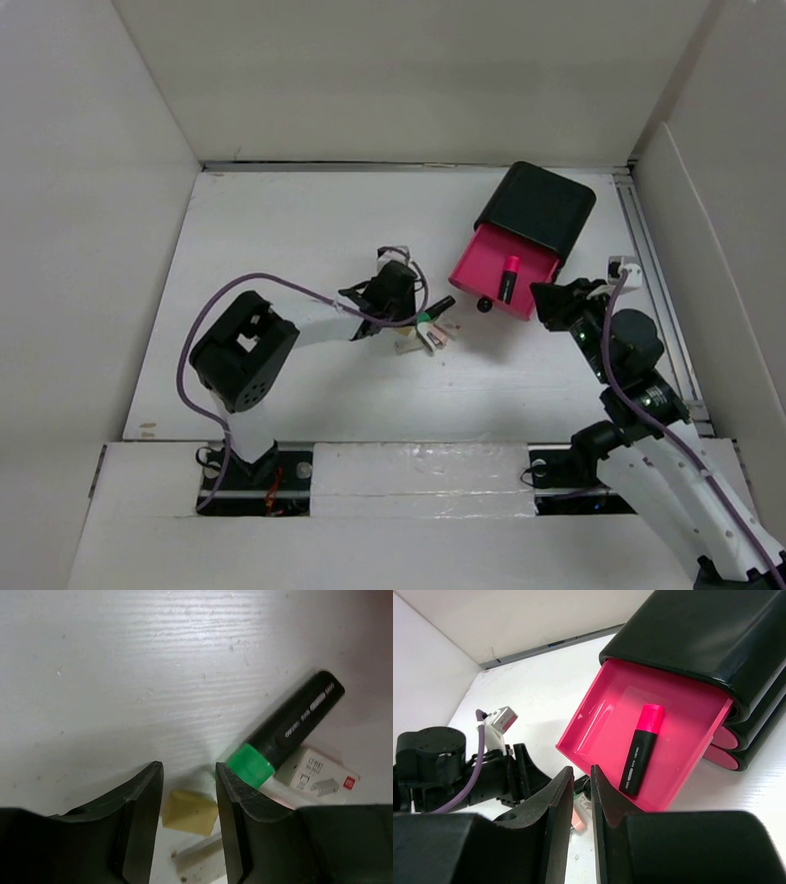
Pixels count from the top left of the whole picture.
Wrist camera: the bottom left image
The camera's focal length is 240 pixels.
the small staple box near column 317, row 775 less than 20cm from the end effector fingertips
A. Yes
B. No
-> A
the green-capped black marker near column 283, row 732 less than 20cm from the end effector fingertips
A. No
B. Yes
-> B
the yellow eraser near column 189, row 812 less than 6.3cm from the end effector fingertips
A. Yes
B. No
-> A
